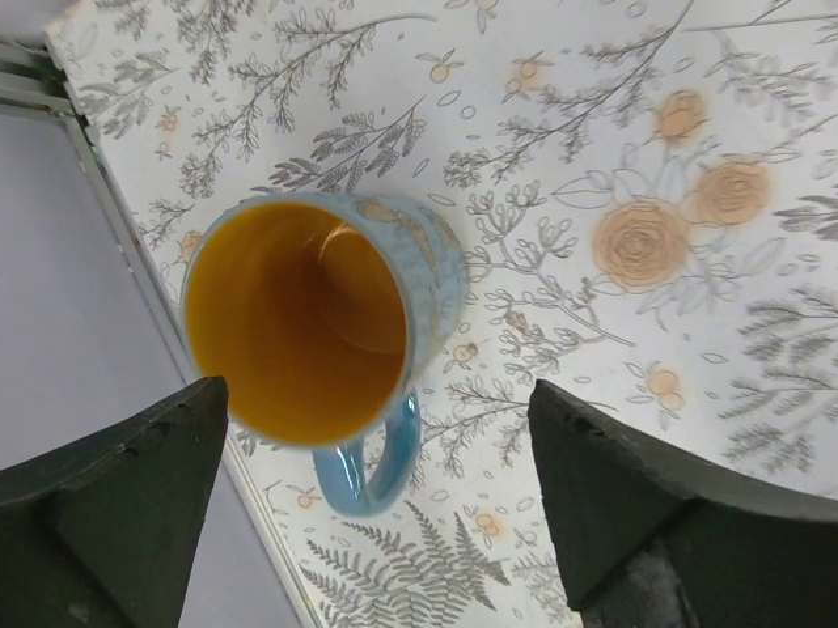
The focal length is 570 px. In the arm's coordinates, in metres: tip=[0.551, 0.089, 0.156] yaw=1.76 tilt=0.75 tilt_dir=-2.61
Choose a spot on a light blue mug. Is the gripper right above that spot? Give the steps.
Light blue mug: at (420, 267)
Where the gripper would land: (401, 366)
Error right in the image ≈ -0.001 m
Error up in the image ≈ 0.028 m
Image right, in the arm's axes = (cos(yaw), sin(yaw)) = (cos(1.76), sin(1.76)) = (-0.188, 0.982)
Image up, in the arm's axes = (-sin(yaw), cos(yaw)) = (-0.982, -0.188)
Move = error right * image right + error up * image up = -0.001 * (-0.188, 0.982) + 0.028 * (-0.982, -0.188) = (-0.027, -0.006) m
Goal = tip + move = (0.551, 0.089) + (-0.027, -0.006) = (0.524, 0.083) m
Length of the move = sqrt((-0.027)^2 + (-0.006)^2) = 0.028 m
Lined up (within 0.02 m)? 0.028 >= 0.02, so no
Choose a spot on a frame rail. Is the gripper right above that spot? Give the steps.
Frame rail: at (127, 249)
Where the gripper would land: (401, 366)
Error right in the image ≈ -0.211 m
Error up in the image ≈ 0.025 m
Image right, in the arm's axes = (cos(yaw), sin(yaw)) = (cos(1.76), sin(1.76)) = (-0.188, 0.982)
Image up, in the arm's axes = (-sin(yaw), cos(yaw)) = (-0.982, -0.188)
Move = error right * image right + error up * image up = -0.211 * (-0.188, 0.982) + 0.025 * (-0.982, -0.188) = (0.015, -0.212) m
Goal = tip + move = (0.551, 0.089) + (0.015, -0.212) = (0.566, -0.123) m
Length of the move = sqrt(0.015^2 + (-0.212)^2) = 0.213 m
Lined up (within 0.02 m)? 0.213 >= 0.02, so no
